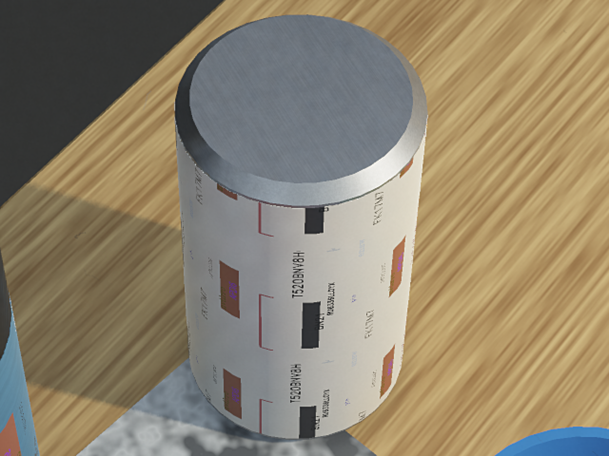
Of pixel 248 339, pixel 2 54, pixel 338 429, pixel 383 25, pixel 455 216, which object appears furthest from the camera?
pixel 2 54

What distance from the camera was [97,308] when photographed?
596 mm

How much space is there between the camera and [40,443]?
56.6 cm

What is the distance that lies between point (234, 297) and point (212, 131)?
54 mm

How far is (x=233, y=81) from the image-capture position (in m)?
0.492

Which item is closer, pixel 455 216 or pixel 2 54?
pixel 455 216

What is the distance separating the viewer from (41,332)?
590 mm

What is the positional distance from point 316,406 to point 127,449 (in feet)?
0.198

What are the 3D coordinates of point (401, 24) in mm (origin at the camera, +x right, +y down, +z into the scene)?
(34, -73, 672)

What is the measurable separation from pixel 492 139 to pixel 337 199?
0.585 feet

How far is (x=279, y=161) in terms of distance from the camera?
0.476 meters

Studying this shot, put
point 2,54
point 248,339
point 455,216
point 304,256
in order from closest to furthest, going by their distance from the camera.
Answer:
1. point 304,256
2. point 248,339
3. point 455,216
4. point 2,54

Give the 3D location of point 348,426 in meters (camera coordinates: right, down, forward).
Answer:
(0.013, 0.059, 0.564)

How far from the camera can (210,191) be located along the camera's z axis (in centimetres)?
48.2

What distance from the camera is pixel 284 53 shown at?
498 millimetres

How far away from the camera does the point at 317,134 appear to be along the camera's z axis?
18.94 inches

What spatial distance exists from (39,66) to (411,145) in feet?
2.042

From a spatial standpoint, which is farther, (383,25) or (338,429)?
(383,25)

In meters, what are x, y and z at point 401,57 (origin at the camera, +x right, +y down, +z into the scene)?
(0.026, -0.045, 0.500)

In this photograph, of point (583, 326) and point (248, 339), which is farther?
point (583, 326)

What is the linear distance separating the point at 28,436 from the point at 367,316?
0.330ft

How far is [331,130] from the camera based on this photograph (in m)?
0.482

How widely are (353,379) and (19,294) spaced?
0.120m
